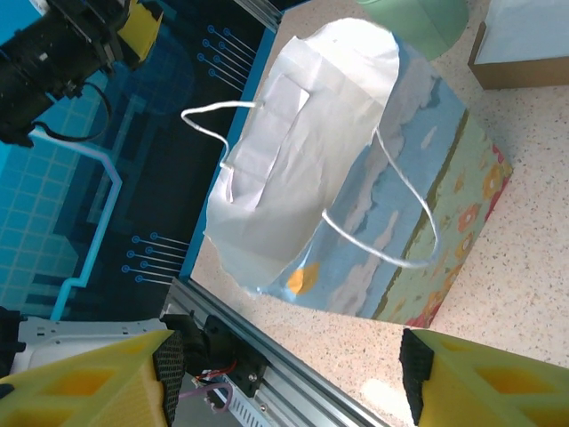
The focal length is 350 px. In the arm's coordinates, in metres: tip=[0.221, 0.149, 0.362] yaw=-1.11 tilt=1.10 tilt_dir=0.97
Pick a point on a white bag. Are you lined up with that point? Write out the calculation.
White bag: pixel (329, 84)
Where the gripper would land if lowered vertically: (553, 366)
Gap right in the picture ~ -0.082 m
Gap up in the picture ~ 0.260 m
Picture right, in the arm's axes = (cos(yaw), sin(yaw)) = (cos(-1.11), sin(-1.11)) = (0.445, -0.896)
Picture up, in the arm's axes = (-sin(yaw), cos(yaw)) = (0.896, 0.445)
Move = gap right * picture right + gap up * picture up = -0.082 * (0.445, -0.896) + 0.260 * (0.896, 0.445) = (0.196, 0.189) m
Target = tip + move = (0.221, 0.149) + (0.196, 0.189) = (0.417, 0.338) m
Distance to move = sqrt(0.196**2 + 0.189**2) = 0.272 m
Lined up (within 0.02 m)? 0.272 >= 0.02, so no
